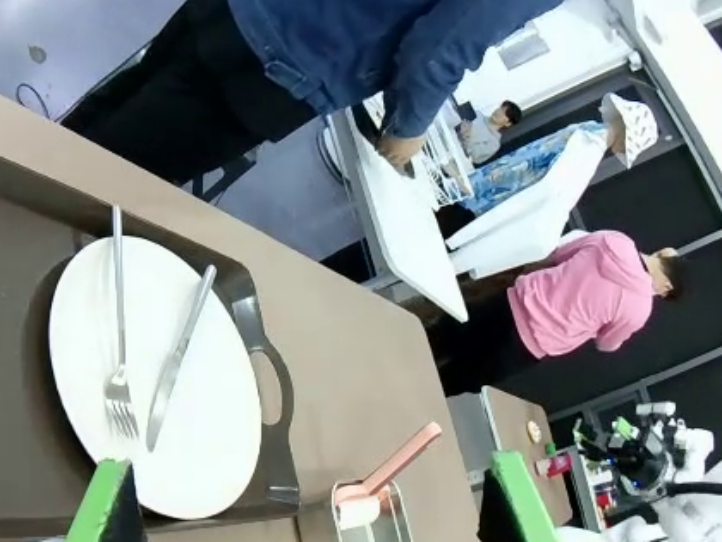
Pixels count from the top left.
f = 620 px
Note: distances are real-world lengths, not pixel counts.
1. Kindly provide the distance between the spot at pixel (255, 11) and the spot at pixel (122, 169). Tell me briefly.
About 49 cm.
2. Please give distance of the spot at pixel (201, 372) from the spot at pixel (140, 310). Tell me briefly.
roughly 9 cm
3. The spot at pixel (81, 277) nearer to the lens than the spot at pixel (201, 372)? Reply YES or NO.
YES
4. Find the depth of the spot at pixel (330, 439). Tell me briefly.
About 77 cm from the camera.
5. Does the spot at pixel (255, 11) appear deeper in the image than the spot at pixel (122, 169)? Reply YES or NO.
YES
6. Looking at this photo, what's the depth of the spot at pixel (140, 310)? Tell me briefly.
52 cm.
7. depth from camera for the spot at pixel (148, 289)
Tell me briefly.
It's about 54 cm away.
